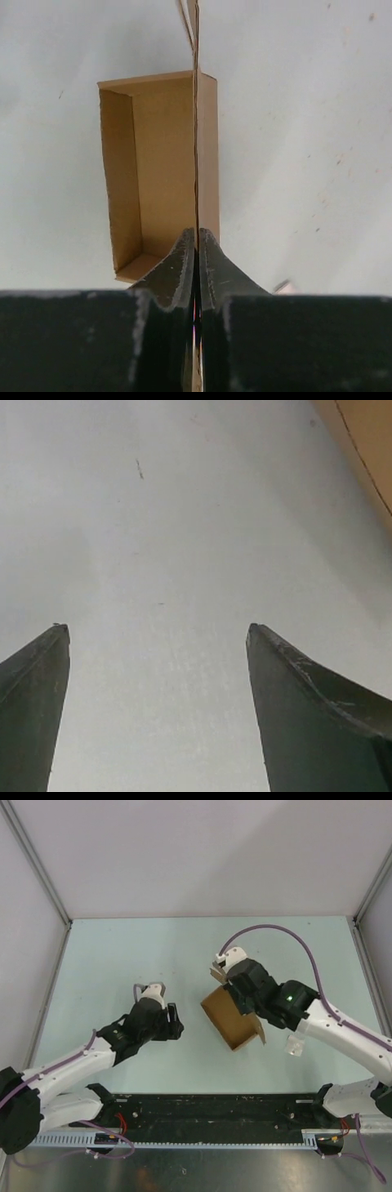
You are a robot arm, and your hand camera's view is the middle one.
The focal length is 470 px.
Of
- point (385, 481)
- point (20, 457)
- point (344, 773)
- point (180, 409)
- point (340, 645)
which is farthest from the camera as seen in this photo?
point (340, 645)

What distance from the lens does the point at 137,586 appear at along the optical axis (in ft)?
0.732

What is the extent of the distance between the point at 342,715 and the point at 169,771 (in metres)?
0.178

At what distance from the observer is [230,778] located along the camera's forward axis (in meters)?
0.255

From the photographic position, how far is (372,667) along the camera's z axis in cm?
28.5

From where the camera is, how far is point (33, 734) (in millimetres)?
108

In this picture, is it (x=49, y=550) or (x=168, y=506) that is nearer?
(x=49, y=550)

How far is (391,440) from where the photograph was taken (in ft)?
0.762

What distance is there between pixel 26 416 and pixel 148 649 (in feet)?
0.401

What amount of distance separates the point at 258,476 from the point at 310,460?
3.5 centimetres

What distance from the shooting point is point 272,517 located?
0.815 feet

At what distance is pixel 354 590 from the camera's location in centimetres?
27.4

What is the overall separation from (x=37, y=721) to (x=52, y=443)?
5.41 inches

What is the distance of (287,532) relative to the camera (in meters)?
0.253

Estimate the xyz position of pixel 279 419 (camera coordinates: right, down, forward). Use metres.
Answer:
(0.045, -0.095, 0.245)

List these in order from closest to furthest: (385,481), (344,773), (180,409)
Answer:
(344,773) → (180,409) → (385,481)

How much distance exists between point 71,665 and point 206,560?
84 millimetres

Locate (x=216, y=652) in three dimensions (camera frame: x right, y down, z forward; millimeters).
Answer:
(10, 29, 243)

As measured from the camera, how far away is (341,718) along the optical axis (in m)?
0.078

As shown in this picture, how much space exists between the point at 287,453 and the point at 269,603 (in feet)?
0.267

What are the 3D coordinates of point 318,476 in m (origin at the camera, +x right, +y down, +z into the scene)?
(0.068, -0.066, 0.258)

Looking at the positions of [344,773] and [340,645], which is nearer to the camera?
[344,773]

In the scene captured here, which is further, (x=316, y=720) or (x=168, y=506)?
(x=168, y=506)
